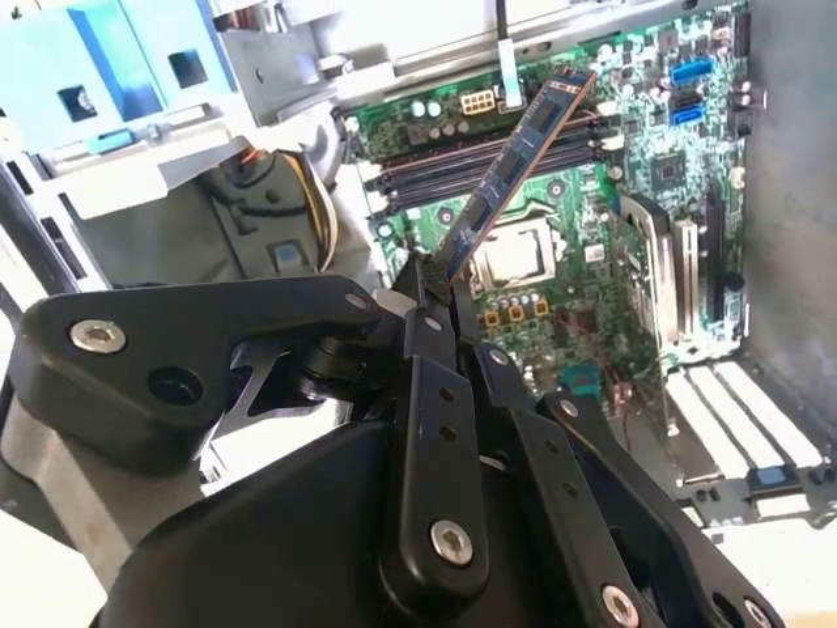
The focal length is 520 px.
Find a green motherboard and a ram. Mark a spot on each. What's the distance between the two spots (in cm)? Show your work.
Green motherboard: at (615, 249), depth: about 34.4 cm
Ram: at (515, 164), depth: about 14.8 cm
Offset across the image: about 10.4 cm
Depth offset = 34.4 - 14.8 = 19.6 cm
Straight-line distance = sqrt(offset across the image^2 + depth offset^2) = sqrt(10.4^2 + 19.6^2) = 22.2 cm
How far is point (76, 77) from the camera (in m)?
0.176
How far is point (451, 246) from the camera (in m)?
0.163
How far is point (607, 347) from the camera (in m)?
0.397
